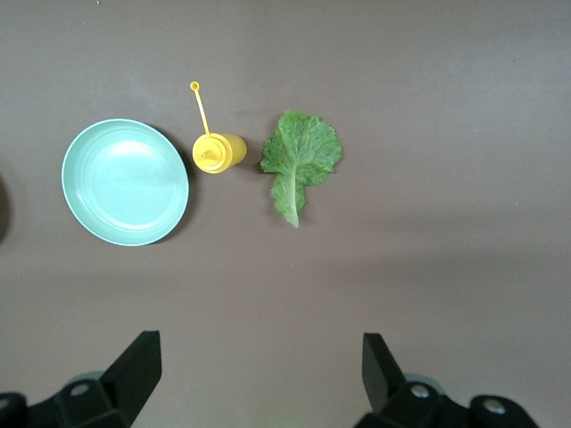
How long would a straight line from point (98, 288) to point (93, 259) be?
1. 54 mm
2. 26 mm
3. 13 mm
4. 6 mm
1. 54 mm
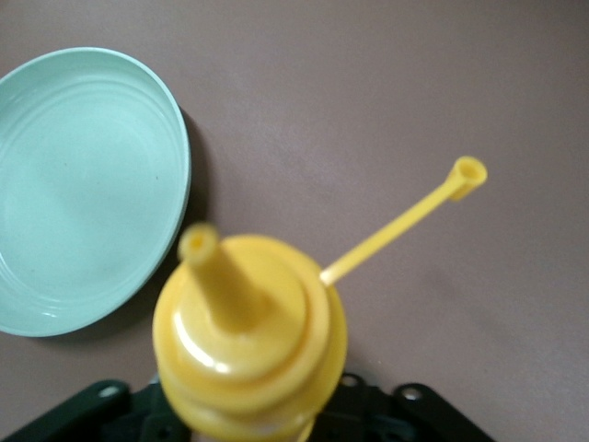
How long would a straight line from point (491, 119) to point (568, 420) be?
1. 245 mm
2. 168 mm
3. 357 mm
2. 168 mm
